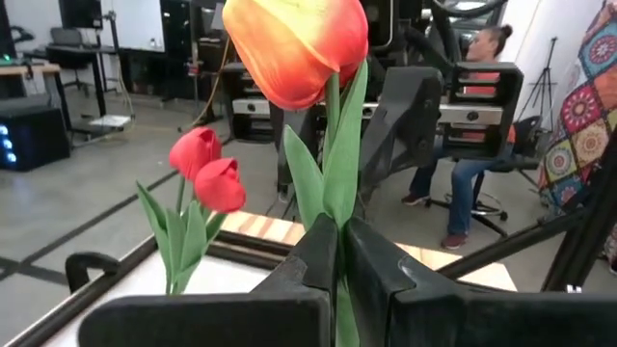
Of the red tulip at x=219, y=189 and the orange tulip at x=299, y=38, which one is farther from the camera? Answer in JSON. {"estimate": "red tulip"}
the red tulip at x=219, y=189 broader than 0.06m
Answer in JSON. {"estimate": false}
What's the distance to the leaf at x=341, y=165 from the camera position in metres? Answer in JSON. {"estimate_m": 0.100}
